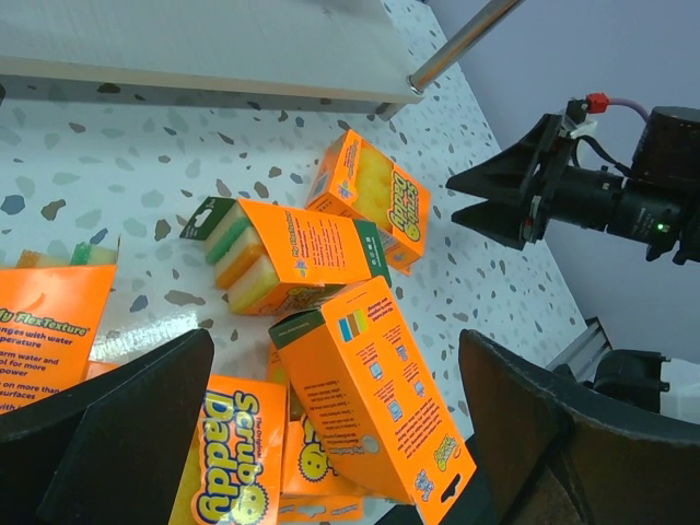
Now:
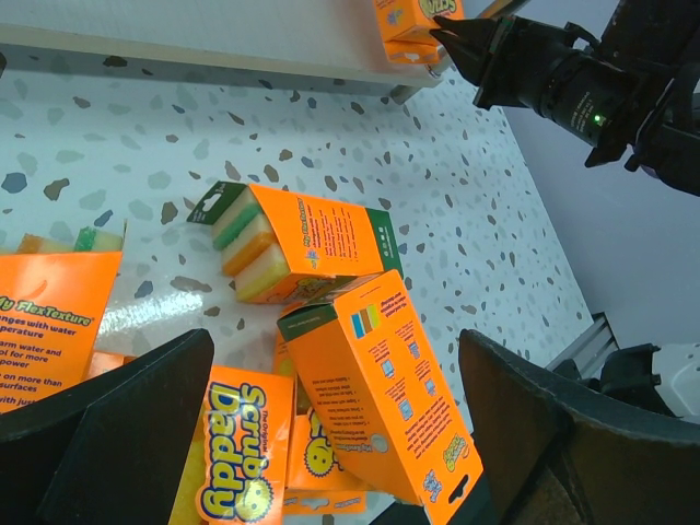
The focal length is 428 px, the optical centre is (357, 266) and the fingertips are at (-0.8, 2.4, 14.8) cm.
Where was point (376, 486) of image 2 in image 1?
[369, 487]
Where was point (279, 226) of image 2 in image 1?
[268, 238]
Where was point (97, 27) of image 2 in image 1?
[91, 57]
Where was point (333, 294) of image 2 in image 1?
[321, 301]
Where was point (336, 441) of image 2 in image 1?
[329, 445]
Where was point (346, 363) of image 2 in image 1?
[335, 367]
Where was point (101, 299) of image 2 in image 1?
[96, 310]
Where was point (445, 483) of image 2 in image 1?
[437, 483]
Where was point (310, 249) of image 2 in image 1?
[298, 260]
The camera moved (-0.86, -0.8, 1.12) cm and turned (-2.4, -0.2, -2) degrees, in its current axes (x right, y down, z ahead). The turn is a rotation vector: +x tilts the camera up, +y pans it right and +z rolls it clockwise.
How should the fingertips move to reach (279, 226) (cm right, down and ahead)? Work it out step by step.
Same point in image 1: (268, 238)
Lens distortion: small
Corrected for the turn = (268, 238) rotated by (2.4, 0.2, 2) degrees = (271, 217)
Parallax in y = 217 − 226 = -9 px, too small to triangulate
Estimated depth ≈ 30.1 cm
Right of the camera = (x − centre x) × depth ÷ focal length = (279 − 357) × 30.1 ÷ 428 = -5.5 cm
Down from the camera = (y − centre y) × depth ÷ focal length = (226 − 266) × 30.1 ÷ 428 = -2.8 cm
Offset = (right, down, depth) − fingertips = (-5.5, -2.8, 30.1) − (-0.8, 2.4, 14.8) = (-4.7, -5.2, 15.3) cm
Between the fingers? no
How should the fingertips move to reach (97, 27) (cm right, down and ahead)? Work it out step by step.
Same point in image 1: (91, 57)
Lens distortion: small
Corrected for the turn = (91, 57) rotated by (2.4, 0.2, 2) degrees = (95, 25)
Parallax in x = 95 − 97 = -2 px, too small to triangulate
Estimated depth ≈ 27.3 cm
Right of the camera ≈ -16.8 cm
Down from the camera ≈ -15.4 cm
Offset = (right, down, depth) − fingertips = (-16.8, -15.4, 27.3) − (-0.8, 2.4, 14.8) = (-16.0, -17.8, 12.5) cm
Between the fingers? no
